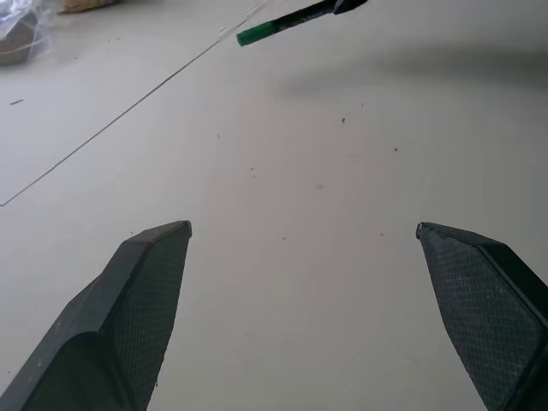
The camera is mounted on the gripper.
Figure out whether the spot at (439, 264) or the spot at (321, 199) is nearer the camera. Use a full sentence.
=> Depth-wise, of the spot at (321, 199) and the spot at (439, 264), the nearer is the spot at (439, 264).
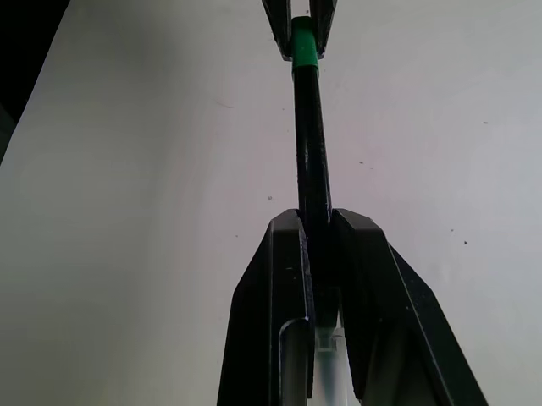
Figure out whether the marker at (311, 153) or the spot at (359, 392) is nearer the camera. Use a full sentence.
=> Depth-wise, of the spot at (359, 392) and the marker at (311, 153), the nearer is the spot at (359, 392).
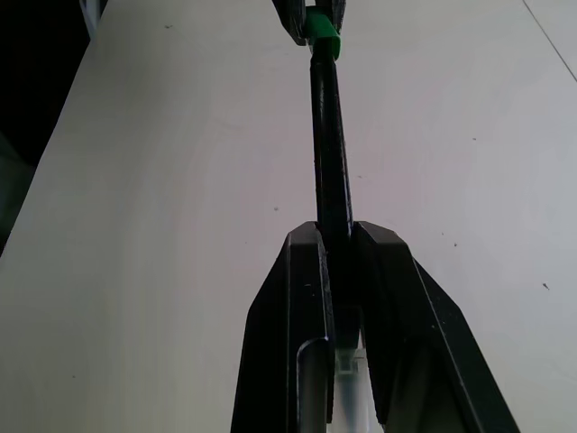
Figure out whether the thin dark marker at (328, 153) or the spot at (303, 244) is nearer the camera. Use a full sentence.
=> Depth-wise, of the spot at (303, 244) and the thin dark marker at (328, 153), the nearer is the spot at (303, 244).
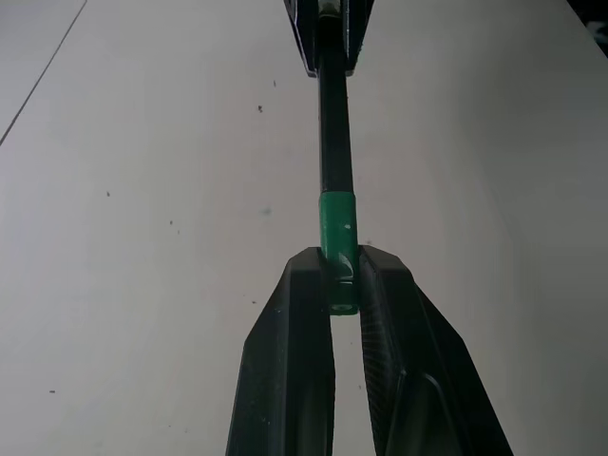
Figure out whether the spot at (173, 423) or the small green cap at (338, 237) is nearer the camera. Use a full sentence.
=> Depth-wise, of the small green cap at (338, 237) and the spot at (173, 423), the nearer is the small green cap at (338, 237).
